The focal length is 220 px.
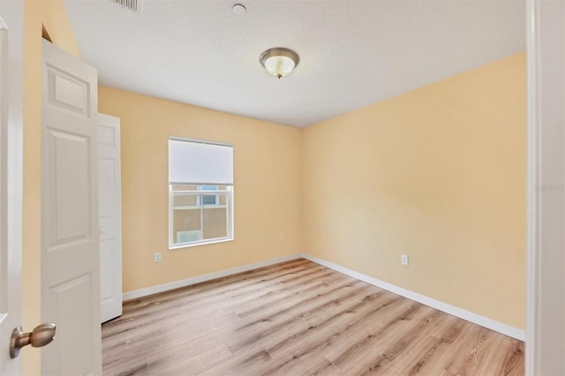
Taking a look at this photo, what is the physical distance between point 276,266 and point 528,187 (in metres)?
3.67

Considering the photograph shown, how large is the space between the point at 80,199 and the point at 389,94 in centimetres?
320

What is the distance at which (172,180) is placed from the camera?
10.00 feet

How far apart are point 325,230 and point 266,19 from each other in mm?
3123

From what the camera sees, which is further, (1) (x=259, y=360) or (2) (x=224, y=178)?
(2) (x=224, y=178)

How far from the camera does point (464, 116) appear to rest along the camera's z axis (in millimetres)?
2254

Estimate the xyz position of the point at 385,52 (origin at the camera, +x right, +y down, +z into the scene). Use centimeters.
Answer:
(92, -121, 197)

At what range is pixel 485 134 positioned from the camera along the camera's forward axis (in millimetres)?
2115

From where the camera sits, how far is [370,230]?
3139 millimetres

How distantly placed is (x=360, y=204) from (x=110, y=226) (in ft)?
10.2

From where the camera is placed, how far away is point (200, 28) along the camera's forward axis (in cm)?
169

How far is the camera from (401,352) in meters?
1.80

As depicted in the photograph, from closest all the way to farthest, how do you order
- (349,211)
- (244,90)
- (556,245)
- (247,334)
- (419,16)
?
(556,245) < (419,16) < (247,334) < (244,90) < (349,211)

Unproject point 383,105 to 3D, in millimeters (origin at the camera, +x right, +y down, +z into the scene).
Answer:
(1362, -1112, 2980)

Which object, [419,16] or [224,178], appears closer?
[419,16]

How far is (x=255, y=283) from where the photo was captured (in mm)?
3119

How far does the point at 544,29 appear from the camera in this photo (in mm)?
450

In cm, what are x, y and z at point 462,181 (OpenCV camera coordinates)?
(185, -7, 227)

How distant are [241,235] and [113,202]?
1.80 meters

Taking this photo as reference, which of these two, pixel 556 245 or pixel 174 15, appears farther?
pixel 174 15

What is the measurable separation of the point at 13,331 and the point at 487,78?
335cm

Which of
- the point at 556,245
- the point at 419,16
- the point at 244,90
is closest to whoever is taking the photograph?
the point at 556,245

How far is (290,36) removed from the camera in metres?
1.78
